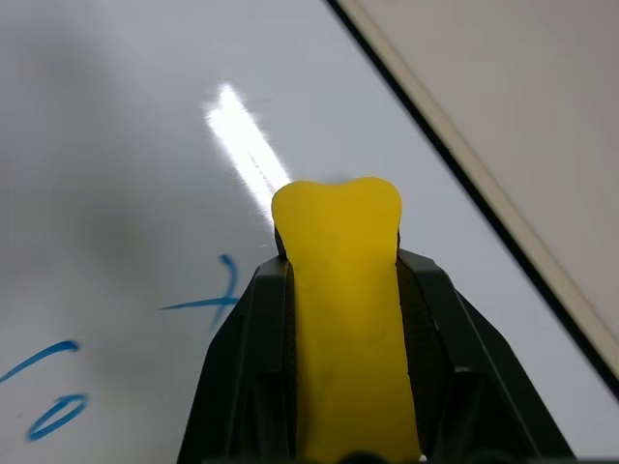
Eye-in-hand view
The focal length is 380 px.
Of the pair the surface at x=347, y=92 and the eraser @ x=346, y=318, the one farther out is the surface at x=347, y=92.
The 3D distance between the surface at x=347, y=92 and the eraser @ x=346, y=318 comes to 9.1 centimetres.
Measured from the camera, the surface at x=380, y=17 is 15.6 centimetres away.
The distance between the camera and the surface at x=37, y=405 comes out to 11.5 centimetres.
